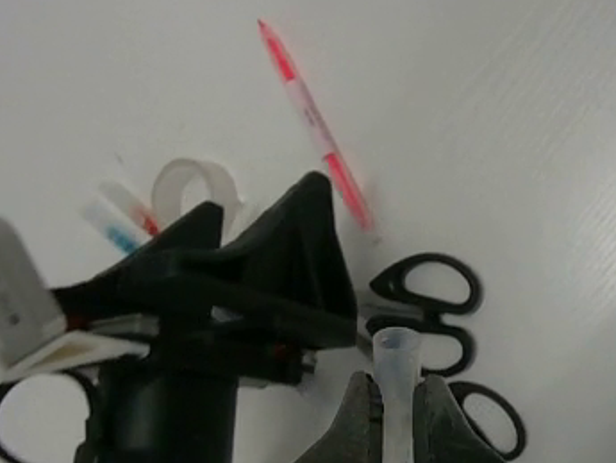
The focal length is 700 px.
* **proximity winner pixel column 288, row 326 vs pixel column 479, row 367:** Pixel column 288, row 326
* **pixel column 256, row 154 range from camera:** 42.1cm
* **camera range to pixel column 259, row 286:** 27.2cm
